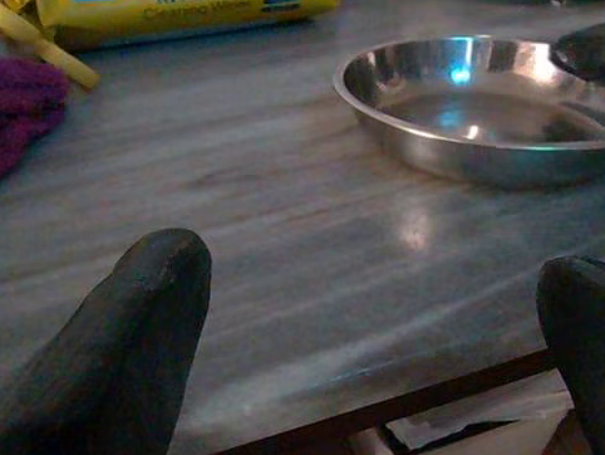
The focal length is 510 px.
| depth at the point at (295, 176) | 21.5 centimetres |
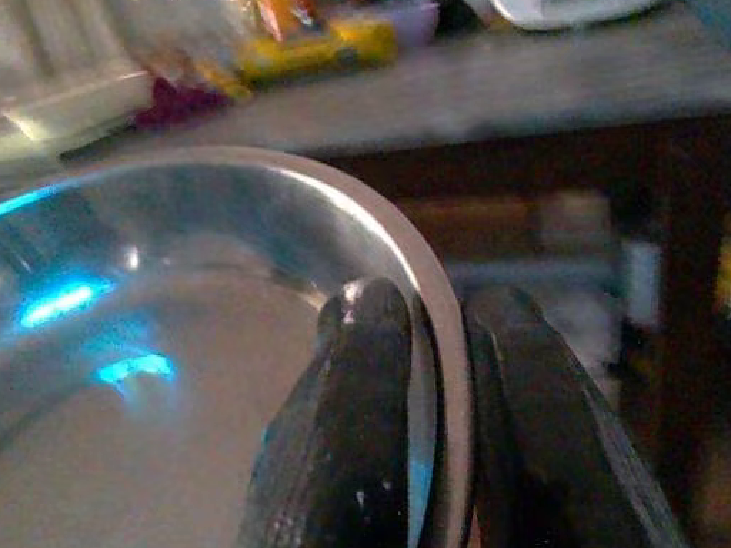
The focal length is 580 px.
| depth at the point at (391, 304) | 8.4 centimetres |
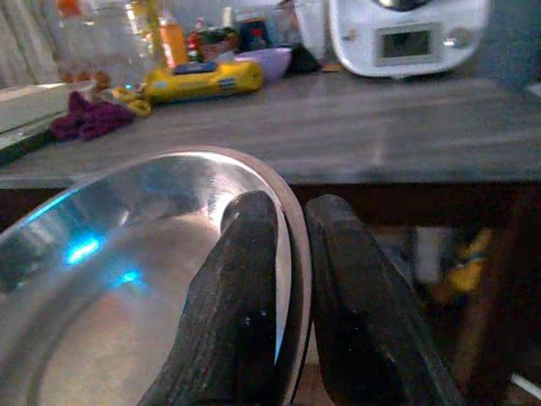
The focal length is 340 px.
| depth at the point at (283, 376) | 6.7 centimetres |
